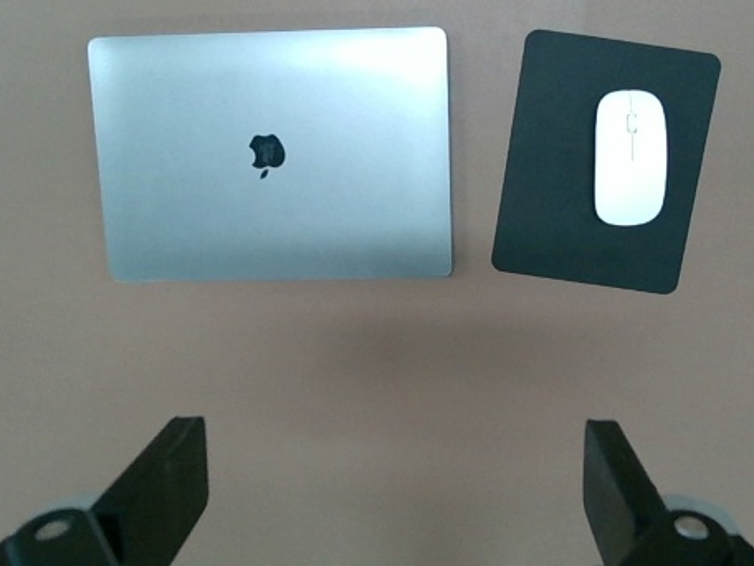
[request] If the arm's fingers were set just wide enough for the silver laptop, would they be too narrow for the mouse?
[reply] no
[request] For a person standing where the camera is and facing the same way, which hand, left or right, is farther from the mouse?
[reply] left
[request] In which direction, left or right, would the mouse travel across the frame if it were brought toward the middle?
[reply] left
[request] If held right in front of the wrist camera, which would block more of the view, the silver laptop or the mouse?
[reply] the silver laptop
